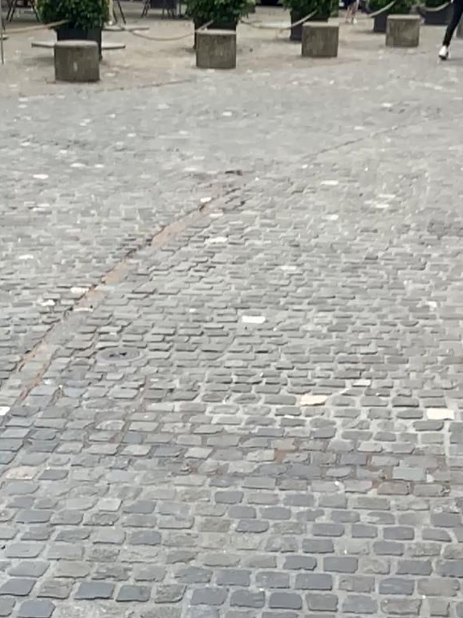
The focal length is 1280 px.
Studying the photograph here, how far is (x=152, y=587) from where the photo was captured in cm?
319

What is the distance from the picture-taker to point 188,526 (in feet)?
11.6

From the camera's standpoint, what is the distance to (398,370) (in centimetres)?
485

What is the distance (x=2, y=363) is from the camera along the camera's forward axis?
4.99 metres

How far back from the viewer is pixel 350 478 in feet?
12.7
